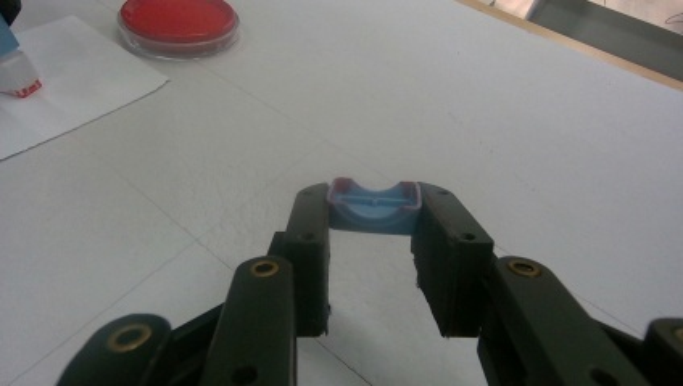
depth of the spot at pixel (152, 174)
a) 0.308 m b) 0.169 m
b
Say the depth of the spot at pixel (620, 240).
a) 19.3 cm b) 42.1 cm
a
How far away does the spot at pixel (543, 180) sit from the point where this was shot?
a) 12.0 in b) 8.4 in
b
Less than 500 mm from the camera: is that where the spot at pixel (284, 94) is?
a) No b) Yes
b
